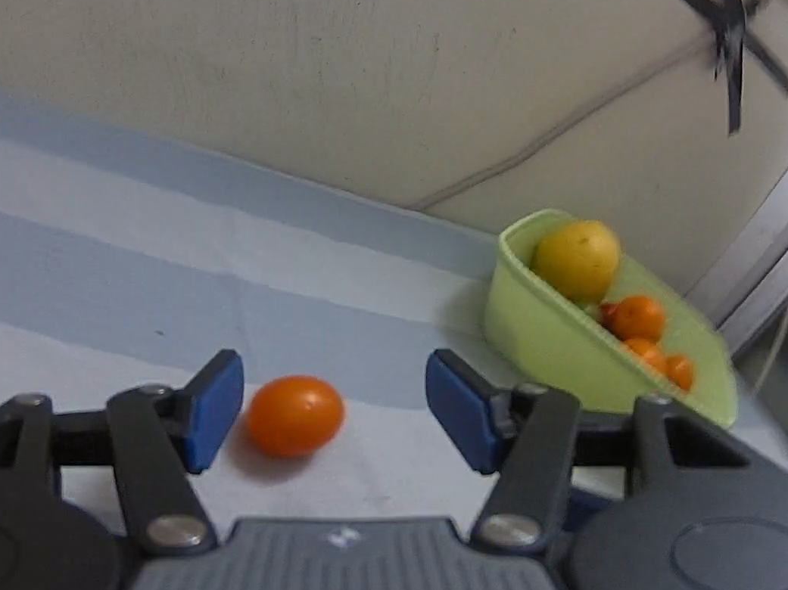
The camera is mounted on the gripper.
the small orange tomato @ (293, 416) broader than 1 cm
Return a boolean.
True
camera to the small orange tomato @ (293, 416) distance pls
The small orange tomato @ (293, 416) sits about 16 cm away.
